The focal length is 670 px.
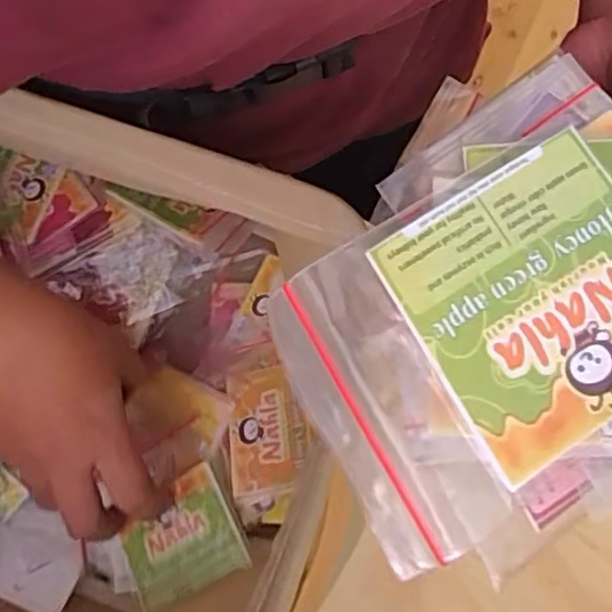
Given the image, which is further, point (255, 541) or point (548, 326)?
point (255, 541)

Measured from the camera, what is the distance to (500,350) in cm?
16.4

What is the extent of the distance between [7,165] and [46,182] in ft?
0.077

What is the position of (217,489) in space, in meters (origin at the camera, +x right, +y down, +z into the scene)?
(-0.044, 0.089, 0.401)

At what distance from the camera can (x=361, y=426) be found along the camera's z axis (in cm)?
16.9

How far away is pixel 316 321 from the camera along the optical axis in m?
0.172

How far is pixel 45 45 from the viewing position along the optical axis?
0.185 m

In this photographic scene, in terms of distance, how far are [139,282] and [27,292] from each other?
0.104 m

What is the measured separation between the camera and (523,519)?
0.181 meters

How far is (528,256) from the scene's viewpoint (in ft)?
0.536

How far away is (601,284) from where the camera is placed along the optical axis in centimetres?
16.1

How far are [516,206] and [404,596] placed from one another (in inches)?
12.58

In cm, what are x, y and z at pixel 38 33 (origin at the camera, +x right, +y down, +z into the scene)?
(-7.4, -7.6, 17.9)

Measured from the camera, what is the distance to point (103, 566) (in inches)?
16.83

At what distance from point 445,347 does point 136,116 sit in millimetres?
182

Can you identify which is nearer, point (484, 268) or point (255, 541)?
point (484, 268)

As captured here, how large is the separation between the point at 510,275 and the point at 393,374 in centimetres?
3.7

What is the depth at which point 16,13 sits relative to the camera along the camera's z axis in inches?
6.62

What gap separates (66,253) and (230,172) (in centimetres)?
15.9

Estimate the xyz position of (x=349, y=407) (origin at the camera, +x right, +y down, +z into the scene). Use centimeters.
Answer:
(1.1, 2.1, 16.9)
